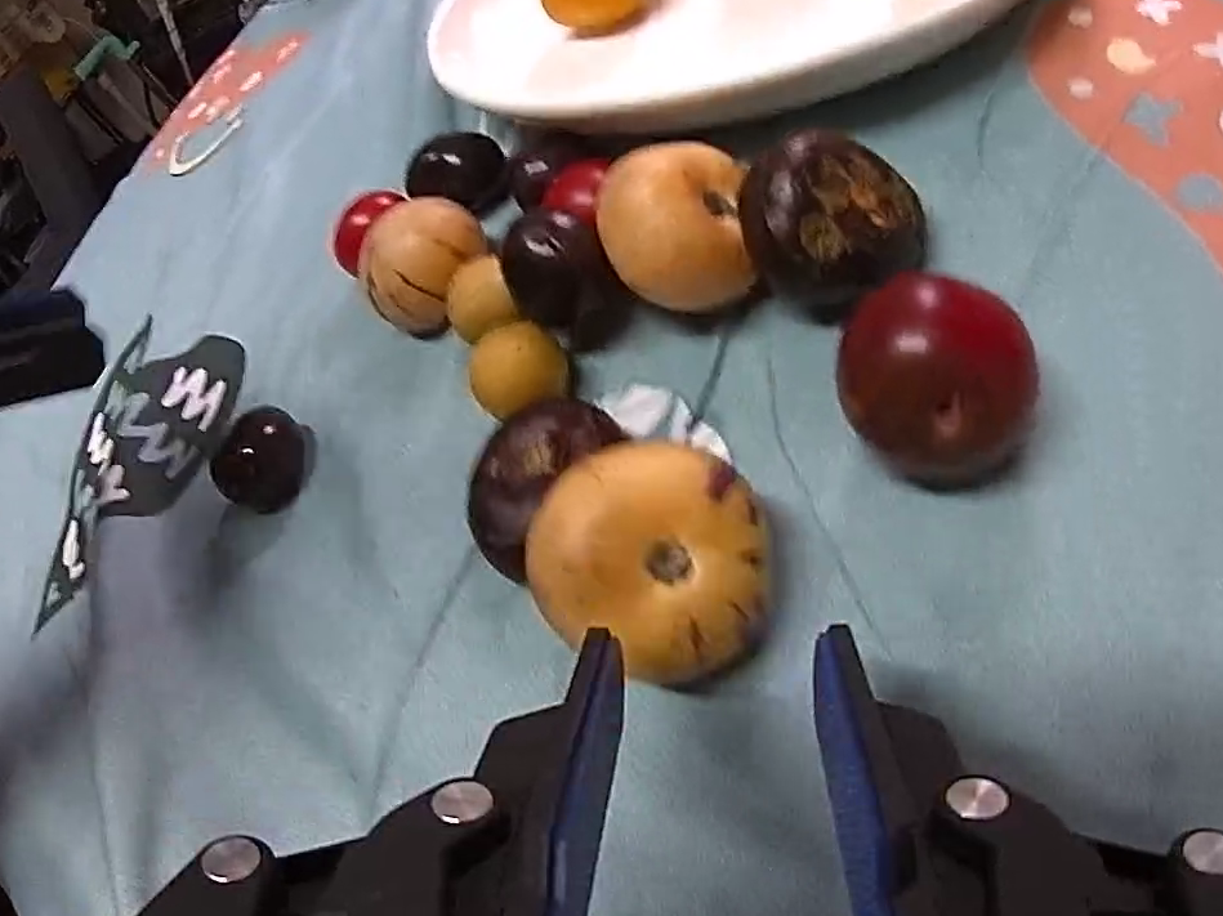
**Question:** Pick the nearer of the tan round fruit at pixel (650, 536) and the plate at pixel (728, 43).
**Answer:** The tan round fruit.

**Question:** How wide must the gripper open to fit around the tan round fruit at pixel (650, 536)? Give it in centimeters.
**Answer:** 4.4 centimeters.

